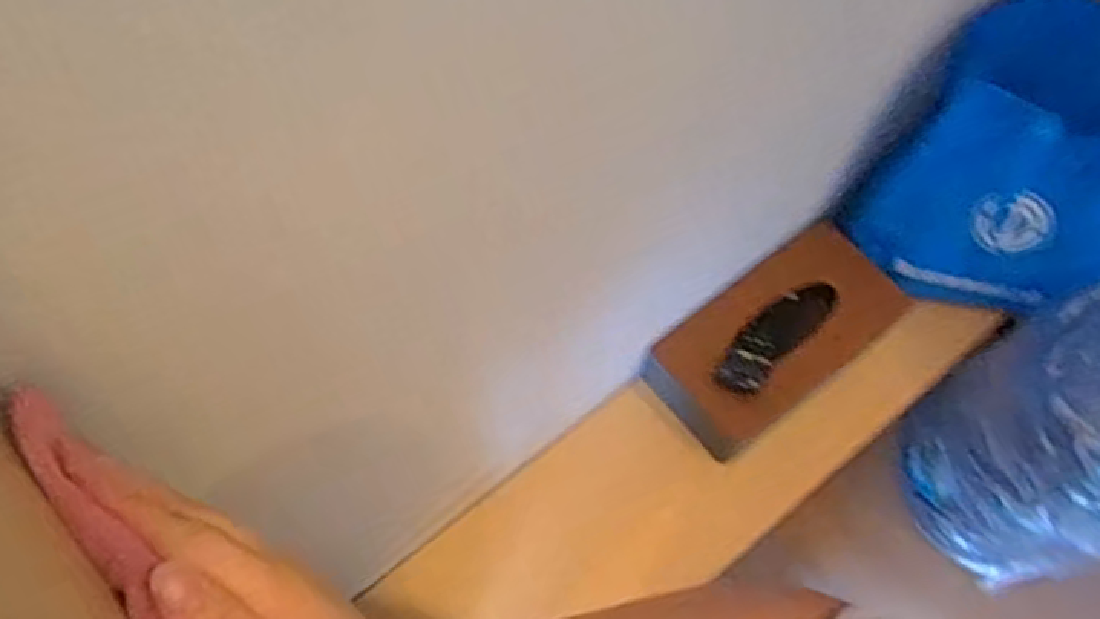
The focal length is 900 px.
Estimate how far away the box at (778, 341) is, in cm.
89.5
